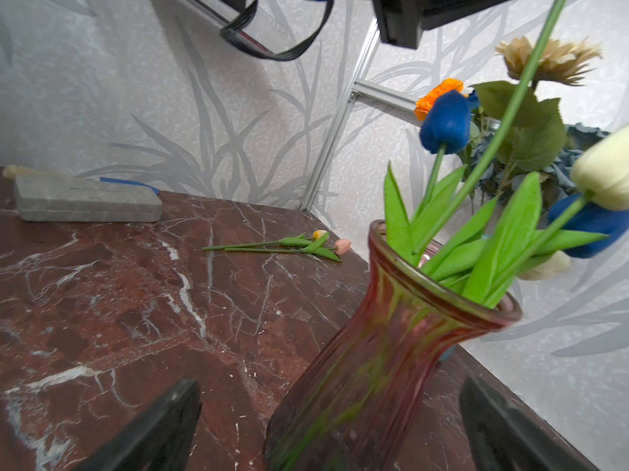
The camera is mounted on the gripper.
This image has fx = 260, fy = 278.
<question>Is the yellow tulip seen at (318, 244) further back in the scene than the spot at pixel (556, 110)?</question>
<answer>Yes</answer>
<question>The grey case seen at (86, 201) vs the spot at pixel (333, 191), which is nearer the lens?</question>
<answer>The grey case seen at (86, 201)</answer>
<question>Camera-to-spot at pixel (179, 60) range?</question>
<answer>562 millimeters</answer>
<question>From the camera's point of view, how much farther is the spot at pixel (90, 23) than the spot at pixel (624, 140)?</question>
<answer>347 millimeters</answer>
<question>Please tell me the depth of the spot at pixel (149, 281) as seen from the camera.</question>
<answer>356 millimeters</answer>
